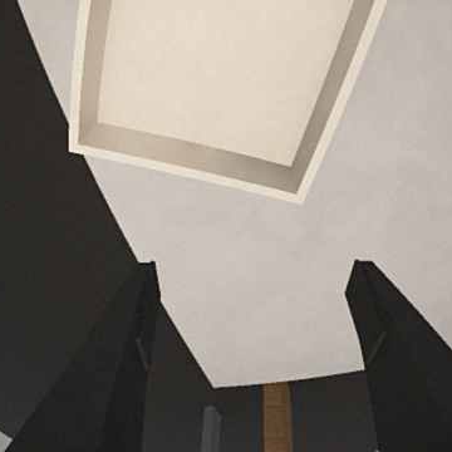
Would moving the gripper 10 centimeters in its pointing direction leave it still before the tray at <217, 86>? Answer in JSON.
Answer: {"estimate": true}
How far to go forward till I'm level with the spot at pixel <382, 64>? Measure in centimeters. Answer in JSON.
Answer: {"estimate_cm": 19.4}
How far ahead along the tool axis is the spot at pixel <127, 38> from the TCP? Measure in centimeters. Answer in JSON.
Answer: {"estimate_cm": 20.0}
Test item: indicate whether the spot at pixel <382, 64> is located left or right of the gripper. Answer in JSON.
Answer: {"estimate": "right"}
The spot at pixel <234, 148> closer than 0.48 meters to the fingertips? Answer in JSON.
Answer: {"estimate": true}
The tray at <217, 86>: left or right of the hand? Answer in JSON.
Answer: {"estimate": "left"}
